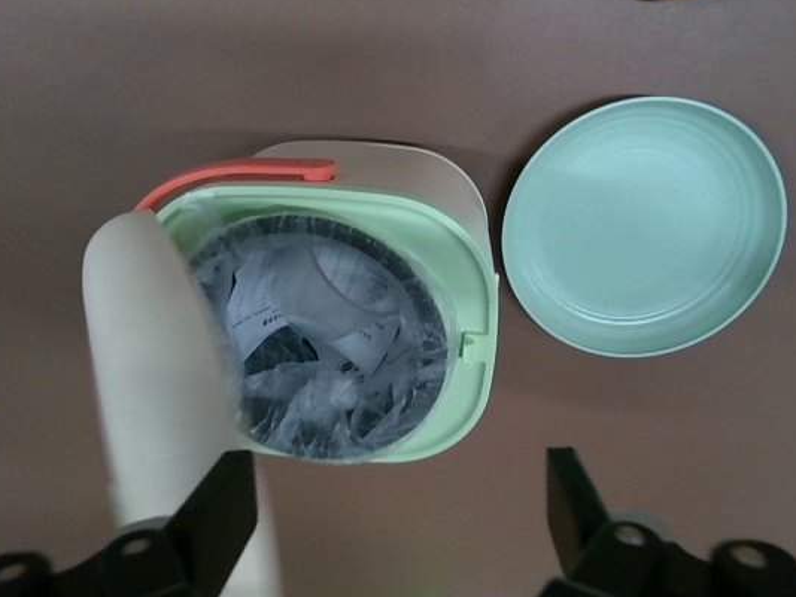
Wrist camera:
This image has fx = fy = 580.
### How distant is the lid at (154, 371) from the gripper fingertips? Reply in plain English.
The gap from the gripper tips to the lid at (154, 371) is around 10.9 centimeters.

